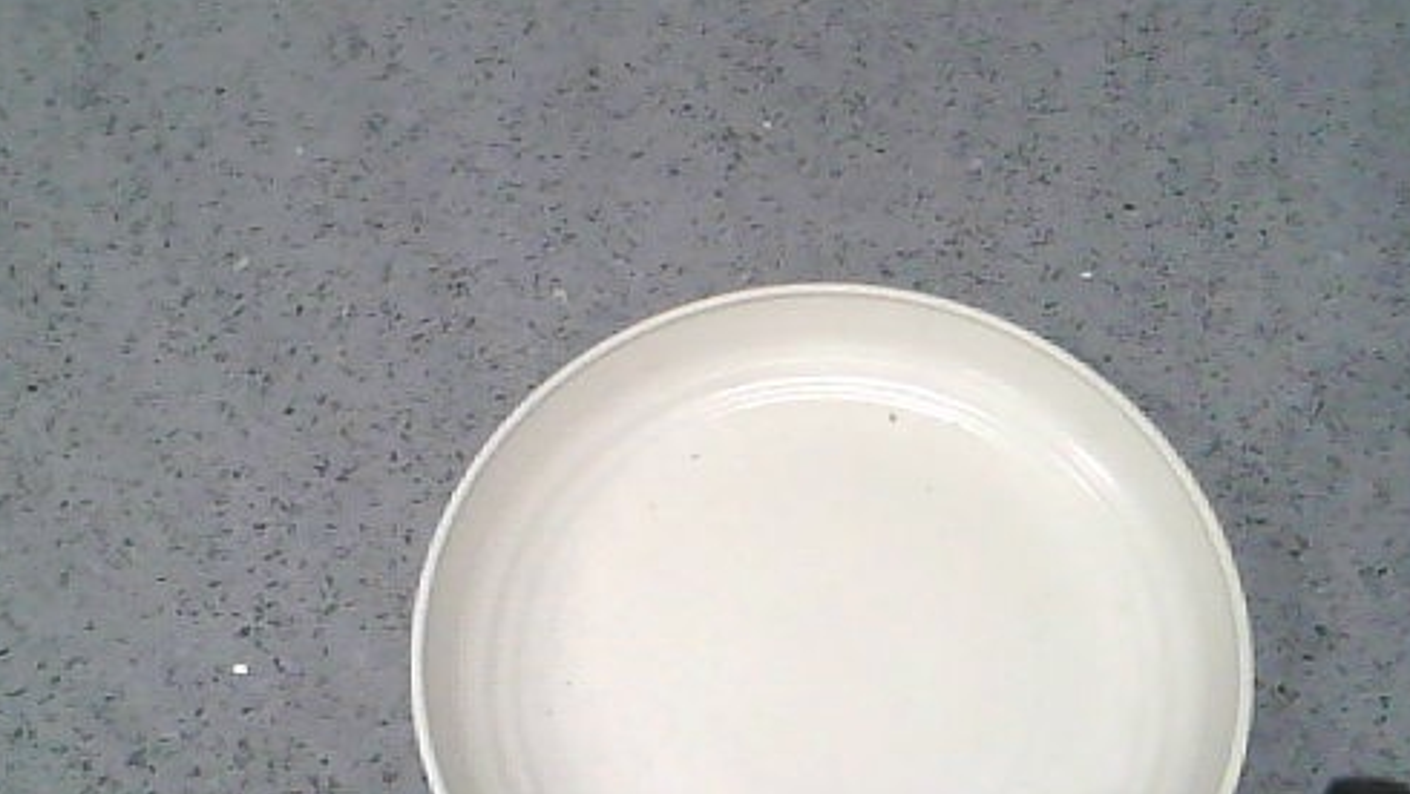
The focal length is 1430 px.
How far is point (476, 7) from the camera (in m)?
0.463
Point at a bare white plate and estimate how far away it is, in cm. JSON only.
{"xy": [835, 663], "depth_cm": 34.8}
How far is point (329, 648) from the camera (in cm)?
35.4
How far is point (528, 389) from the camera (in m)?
0.391
